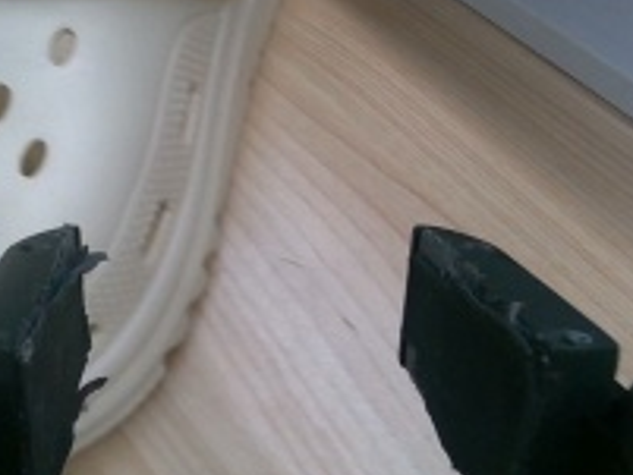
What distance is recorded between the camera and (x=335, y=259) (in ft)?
0.686

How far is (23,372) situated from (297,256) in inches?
5.76

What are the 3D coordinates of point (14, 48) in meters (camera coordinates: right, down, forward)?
(-0.073, -0.046, 0.157)

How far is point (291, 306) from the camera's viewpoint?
200 mm

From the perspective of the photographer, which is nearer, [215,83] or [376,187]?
[215,83]

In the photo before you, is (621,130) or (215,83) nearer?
(215,83)

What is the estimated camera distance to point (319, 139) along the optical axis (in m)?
0.232

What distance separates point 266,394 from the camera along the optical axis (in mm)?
187

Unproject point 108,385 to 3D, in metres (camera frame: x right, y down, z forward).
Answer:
(-0.053, 0.038, 0.168)

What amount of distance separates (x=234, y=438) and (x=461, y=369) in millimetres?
105

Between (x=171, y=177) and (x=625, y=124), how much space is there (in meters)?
0.150

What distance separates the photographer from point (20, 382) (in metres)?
0.064

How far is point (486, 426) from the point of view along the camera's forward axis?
0.281 feet

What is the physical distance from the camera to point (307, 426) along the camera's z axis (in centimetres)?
18.3

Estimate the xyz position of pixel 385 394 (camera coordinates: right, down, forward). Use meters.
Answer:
(0.018, 0.042, 0.189)

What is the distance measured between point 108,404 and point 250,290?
5.4cm

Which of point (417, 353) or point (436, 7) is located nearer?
point (417, 353)

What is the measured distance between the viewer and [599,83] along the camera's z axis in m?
0.243

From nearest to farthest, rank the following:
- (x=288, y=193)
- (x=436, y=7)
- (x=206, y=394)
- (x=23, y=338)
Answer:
(x=23, y=338), (x=206, y=394), (x=288, y=193), (x=436, y=7)

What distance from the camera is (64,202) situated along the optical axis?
0.150m

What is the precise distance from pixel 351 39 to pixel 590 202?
98mm

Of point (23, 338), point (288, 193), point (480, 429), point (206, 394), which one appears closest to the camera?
point (23, 338)
